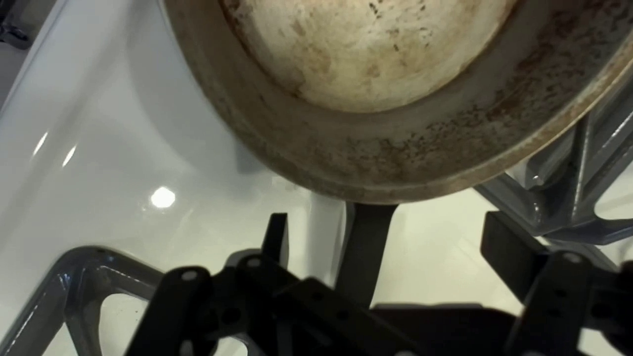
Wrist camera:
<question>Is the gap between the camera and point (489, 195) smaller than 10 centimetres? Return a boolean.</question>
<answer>False</answer>
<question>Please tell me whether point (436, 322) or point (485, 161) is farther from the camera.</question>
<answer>Point (485, 161)</answer>
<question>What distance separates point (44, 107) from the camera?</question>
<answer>About 15.8 centimetres</answer>
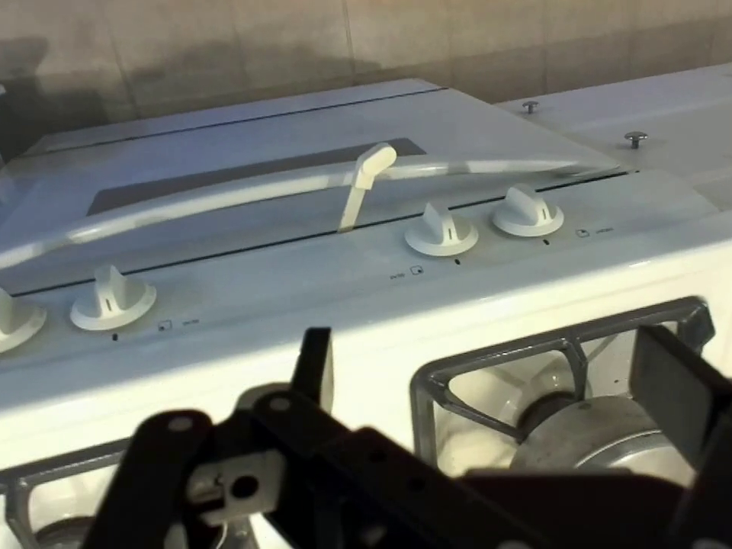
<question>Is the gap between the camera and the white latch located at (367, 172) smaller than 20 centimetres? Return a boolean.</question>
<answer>False</answer>
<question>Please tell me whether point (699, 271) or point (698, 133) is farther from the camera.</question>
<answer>Point (698, 133)</answer>
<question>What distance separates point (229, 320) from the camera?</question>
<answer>About 39.6 centimetres</answer>
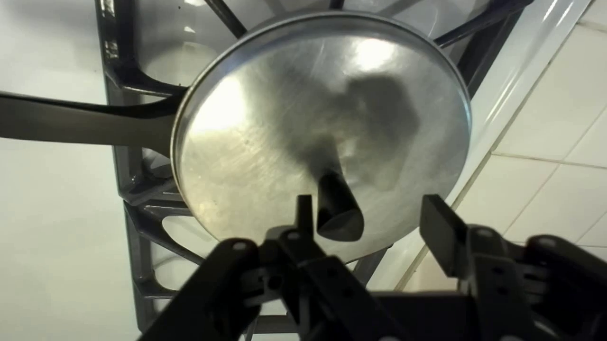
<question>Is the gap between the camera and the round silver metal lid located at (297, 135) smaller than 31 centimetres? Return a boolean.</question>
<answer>True</answer>
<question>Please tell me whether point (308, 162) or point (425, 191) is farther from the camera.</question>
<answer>Point (425, 191)</answer>
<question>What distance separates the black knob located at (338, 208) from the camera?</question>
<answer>About 15.7 centimetres</answer>
